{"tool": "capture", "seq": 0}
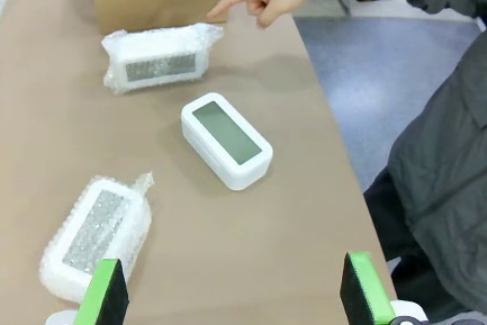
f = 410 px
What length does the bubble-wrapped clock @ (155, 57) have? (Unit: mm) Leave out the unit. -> 153
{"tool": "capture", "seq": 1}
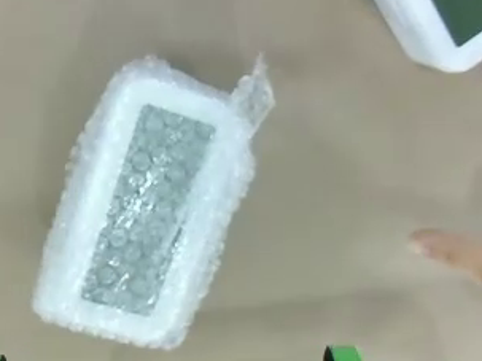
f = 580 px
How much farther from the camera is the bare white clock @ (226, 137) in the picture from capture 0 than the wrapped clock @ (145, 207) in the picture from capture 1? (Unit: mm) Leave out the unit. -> 249
